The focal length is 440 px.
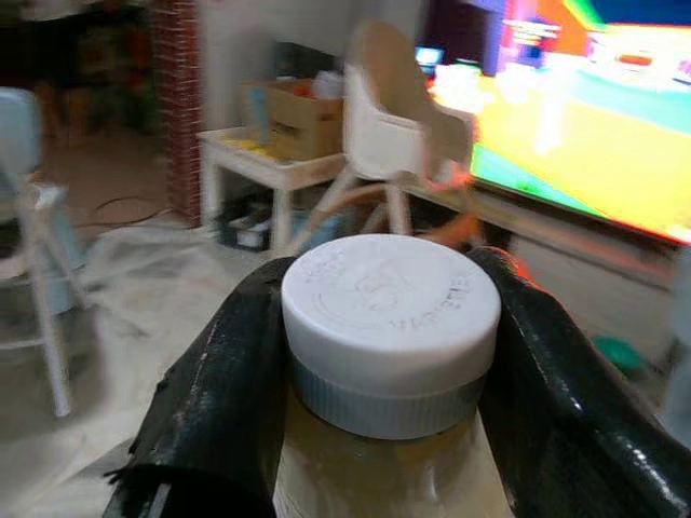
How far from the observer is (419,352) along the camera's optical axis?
6.0cm

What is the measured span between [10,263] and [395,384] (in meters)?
1.050

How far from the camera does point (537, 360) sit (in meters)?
0.062

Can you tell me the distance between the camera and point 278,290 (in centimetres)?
7.8

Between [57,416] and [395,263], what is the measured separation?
118.6 centimetres

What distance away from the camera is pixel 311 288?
2.88 inches

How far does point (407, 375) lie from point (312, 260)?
30 millimetres

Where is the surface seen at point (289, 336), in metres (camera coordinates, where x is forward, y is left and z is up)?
(0.070, 0.009, -0.013)

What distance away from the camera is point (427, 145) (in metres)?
1.078

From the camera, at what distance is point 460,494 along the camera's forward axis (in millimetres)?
79

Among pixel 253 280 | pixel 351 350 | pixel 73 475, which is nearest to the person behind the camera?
pixel 351 350

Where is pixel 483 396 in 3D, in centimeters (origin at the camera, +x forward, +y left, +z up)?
(7.6, -2.4, -2.5)

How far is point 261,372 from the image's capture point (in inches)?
2.40

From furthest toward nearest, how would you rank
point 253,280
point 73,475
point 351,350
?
point 73,475 > point 253,280 > point 351,350

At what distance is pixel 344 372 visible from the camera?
62 mm

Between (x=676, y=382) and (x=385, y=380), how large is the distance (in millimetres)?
980

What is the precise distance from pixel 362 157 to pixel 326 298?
1063 mm

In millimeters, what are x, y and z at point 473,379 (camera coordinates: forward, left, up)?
(66, -19, -19)

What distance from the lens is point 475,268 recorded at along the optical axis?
3.10 inches

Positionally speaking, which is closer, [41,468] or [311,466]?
[311,466]

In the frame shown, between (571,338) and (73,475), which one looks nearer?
(571,338)

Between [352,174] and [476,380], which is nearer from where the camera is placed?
[476,380]
